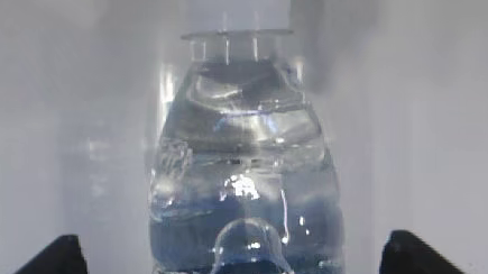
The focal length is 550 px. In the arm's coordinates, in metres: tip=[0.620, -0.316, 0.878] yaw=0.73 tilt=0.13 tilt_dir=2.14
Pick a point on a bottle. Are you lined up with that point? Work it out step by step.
Bottle: at (245, 176)
Spot straight below the gripper: (225, 188)
Gap right in the picture ≈ 0.005 m
Gap up in the picture ≈ 0.003 m
Picture right, in the arm's axes = (cos(yaw), sin(yaw)) = (cos(0.73), sin(0.73)) = (0.745, 0.667)
Picture up, in the arm's axes = (-sin(yaw), cos(yaw)) = (-0.667, 0.745)
Move = gap right * picture right + gap up * picture up = 0.005 * (0.745, 0.667) + 0.003 * (-0.667, 0.745) = (0.002, 0.006) m
Goal = tip + move = (0.620, -0.316) + (0.002, 0.006) = (0.622, -0.310) m
Distance to move = sqrt(0.002^2 + 0.006^2) = 0.006 m
Lined up (within 0.02 m)? 0.006 < 0.02, so yes
